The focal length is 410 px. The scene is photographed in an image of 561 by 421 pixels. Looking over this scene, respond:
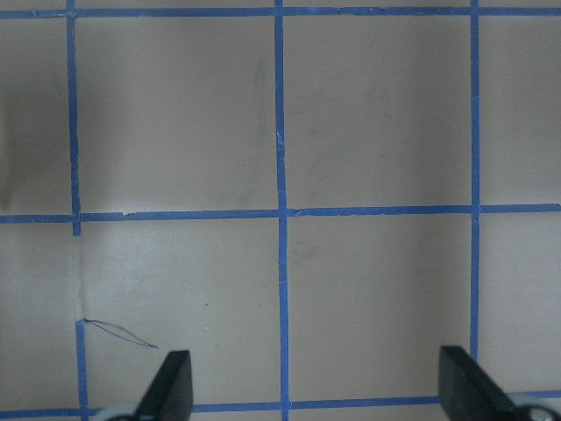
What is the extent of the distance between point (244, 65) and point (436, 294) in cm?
36.5

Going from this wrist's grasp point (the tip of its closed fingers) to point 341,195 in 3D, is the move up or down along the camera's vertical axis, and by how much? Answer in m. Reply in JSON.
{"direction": "up", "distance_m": 0.076}

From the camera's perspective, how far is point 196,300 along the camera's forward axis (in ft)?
1.634

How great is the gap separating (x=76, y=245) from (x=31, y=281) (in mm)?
70

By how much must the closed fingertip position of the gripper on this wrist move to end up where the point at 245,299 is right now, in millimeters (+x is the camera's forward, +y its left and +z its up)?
(340, 56, -51)

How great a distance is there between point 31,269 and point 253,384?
30.4 cm

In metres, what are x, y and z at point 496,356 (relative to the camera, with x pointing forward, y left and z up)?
(0.516, -0.272, -0.185)

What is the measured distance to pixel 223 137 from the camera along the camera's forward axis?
48.8 cm

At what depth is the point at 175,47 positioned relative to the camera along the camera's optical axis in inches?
18.91

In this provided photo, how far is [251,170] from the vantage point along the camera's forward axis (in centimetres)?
49.2

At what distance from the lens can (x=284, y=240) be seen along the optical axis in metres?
0.498

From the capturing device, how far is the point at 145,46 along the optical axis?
0.479 m

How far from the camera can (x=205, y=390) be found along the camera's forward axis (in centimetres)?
50.5

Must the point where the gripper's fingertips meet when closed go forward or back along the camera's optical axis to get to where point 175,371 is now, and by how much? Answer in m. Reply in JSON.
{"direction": "back", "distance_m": 0.032}

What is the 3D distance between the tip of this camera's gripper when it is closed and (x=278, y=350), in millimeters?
364

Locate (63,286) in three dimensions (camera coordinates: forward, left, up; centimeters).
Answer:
(49.1, 26.4, -9.1)

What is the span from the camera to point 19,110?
47.8cm

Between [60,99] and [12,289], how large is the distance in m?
0.236

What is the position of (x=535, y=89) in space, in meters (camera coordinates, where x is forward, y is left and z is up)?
(0.498, -0.310, 0.148)

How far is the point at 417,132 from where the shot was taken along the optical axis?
0.496 meters

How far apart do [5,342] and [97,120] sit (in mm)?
292

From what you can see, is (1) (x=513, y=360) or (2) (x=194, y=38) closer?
(2) (x=194, y=38)

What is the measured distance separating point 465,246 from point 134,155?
1.371 feet

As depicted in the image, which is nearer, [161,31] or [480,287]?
[161,31]
